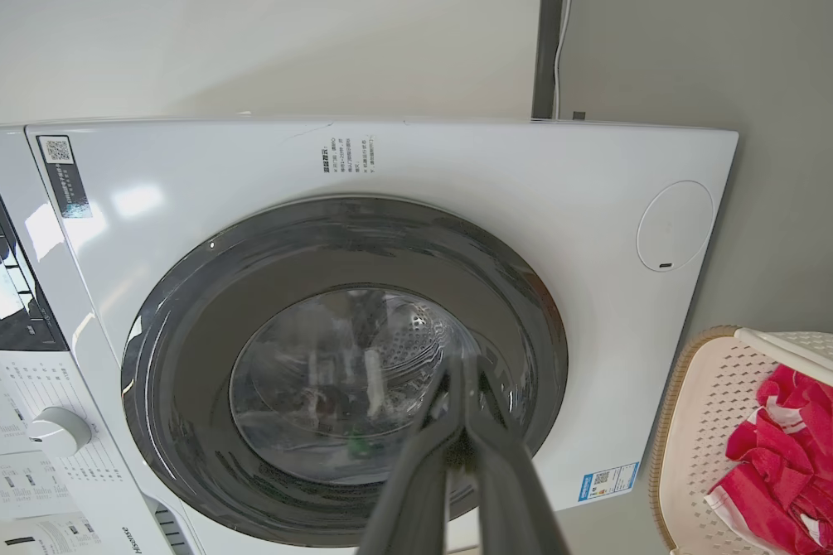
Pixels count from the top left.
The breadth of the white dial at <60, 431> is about 48 millimeters.
